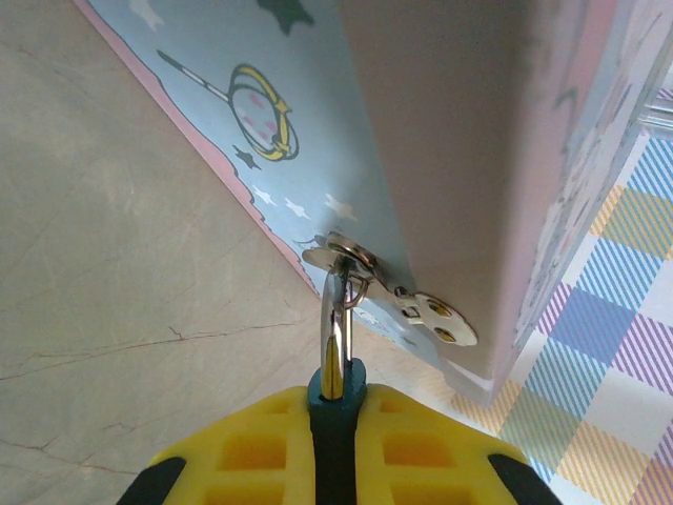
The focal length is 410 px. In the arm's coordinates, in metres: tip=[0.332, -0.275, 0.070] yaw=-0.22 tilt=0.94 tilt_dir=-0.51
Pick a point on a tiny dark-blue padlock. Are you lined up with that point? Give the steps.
Tiny dark-blue padlock: at (351, 379)
Where the gripper would land if lowered vertically: (192, 313)
Error right in the picture ≈ 0.002 m
Error up in the picture ≈ 0.013 m, ignoring height (the point only appears below the landing spot because of the viewpoint)
Picture right, in the arm's axes = (cos(yaw), sin(yaw)) = (cos(-0.22), sin(-0.22)) = (0.976, -0.218)
Picture up, in the arm's axes = (-sin(yaw), cos(yaw)) = (0.218, 0.976)
Move = error right × picture right + error up × picture up = 0.002 × (0.976, -0.218) + 0.013 × (0.218, 0.976) = (0.005, 0.012) m
Target = tip + move = (0.332, -0.275) + (0.005, 0.012) = (0.337, -0.263) m
Distance to move = √(0.005² + 0.012²) = 0.013 m
Lined up (within 0.02 m)? 0.013 < 0.02, so yes
